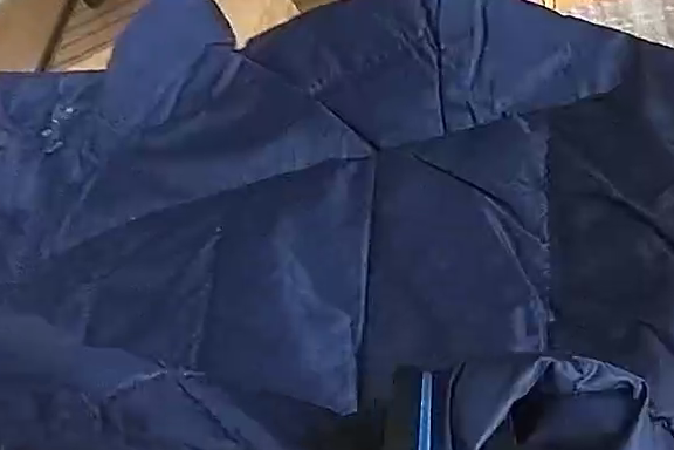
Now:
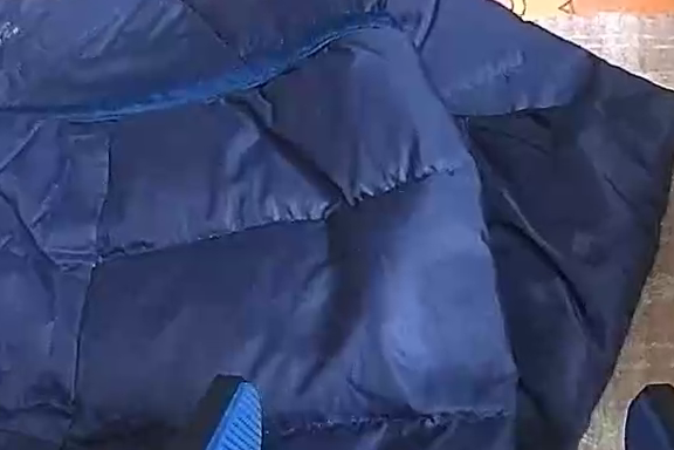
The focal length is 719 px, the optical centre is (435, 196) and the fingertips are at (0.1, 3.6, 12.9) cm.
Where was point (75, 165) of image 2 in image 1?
[184, 227]
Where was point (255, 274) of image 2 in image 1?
[383, 293]
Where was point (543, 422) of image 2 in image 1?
[673, 356]
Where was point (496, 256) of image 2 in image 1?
[598, 226]
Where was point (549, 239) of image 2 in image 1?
[641, 202]
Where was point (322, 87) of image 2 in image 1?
[406, 112]
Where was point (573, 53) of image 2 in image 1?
[613, 37]
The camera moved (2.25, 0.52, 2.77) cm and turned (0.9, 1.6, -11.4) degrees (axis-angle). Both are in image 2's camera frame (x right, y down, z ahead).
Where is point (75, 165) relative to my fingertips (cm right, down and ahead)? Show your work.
Match in image 1: (184, 227)
Lens distortion: too large to triangulate
Depth by eye: about 22.5 cm
Right of the camera: about -12.4 cm
Down from the camera: about -1.1 cm
From the fingertips = (right, down, depth) - fingertips = (-12.4, -1.1, 22.5) - (0.1, 3.6, 12.9) = (-12.5, -4.7, 9.6) cm
Would the fingertips close on that exact spot? no
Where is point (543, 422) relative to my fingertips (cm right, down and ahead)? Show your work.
Match in image 1: (673, 356)
Lens distortion: too large to triangulate
Depth by eye: about 14.5 cm
Right of the camera: about 2.3 cm
Down from the camera: about 4.7 cm
From the fingertips = (right, down, depth) - fingertips = (2.3, 4.7, 14.5) - (0.1, 3.6, 12.9) = (2.2, 1.1, 1.6) cm
Would the fingertips close on that exact spot? maybe
